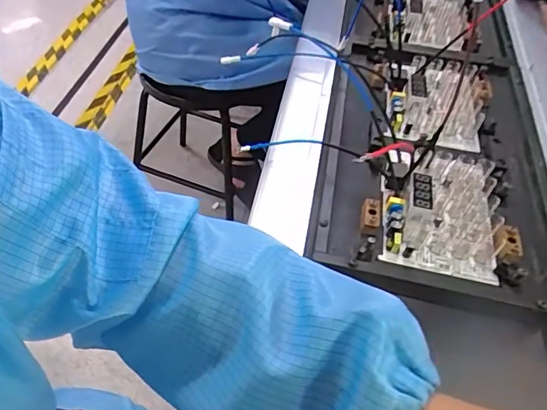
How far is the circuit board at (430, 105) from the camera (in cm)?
48.7
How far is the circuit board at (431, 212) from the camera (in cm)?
39.9
